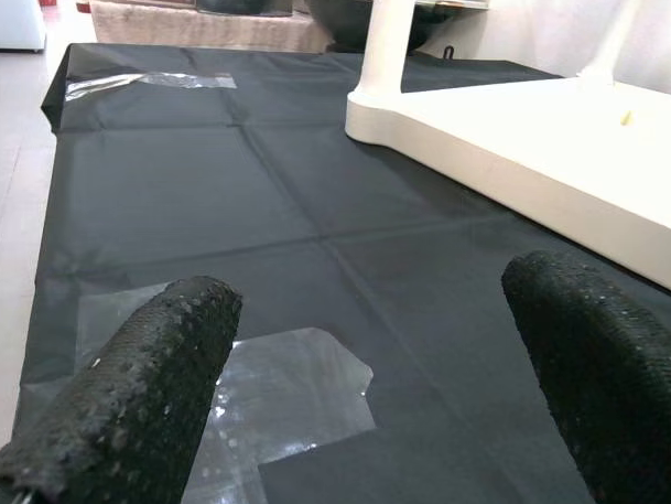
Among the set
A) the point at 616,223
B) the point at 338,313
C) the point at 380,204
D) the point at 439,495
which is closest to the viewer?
the point at 439,495

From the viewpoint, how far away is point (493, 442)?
0.573 feet

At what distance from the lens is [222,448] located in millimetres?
163

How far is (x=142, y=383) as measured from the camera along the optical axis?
63 millimetres

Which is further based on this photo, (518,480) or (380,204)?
(380,204)

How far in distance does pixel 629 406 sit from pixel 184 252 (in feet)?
0.774

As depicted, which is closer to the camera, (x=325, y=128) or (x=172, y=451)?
(x=172, y=451)

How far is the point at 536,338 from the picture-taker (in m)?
0.088

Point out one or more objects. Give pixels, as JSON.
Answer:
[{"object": "clear crinkled plastic bag", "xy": [272, 395]}]

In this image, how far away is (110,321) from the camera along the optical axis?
20.9 cm

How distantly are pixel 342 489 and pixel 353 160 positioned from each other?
29.0 cm

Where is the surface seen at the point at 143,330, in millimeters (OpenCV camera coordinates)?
(-30, 12, 71)

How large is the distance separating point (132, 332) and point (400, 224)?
255mm

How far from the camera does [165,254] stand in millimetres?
256

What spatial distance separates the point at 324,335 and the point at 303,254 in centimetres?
6.8

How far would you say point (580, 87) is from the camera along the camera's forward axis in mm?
659

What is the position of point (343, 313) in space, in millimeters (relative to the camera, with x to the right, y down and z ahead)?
(4, 32, 229)

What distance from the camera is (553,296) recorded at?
83 mm
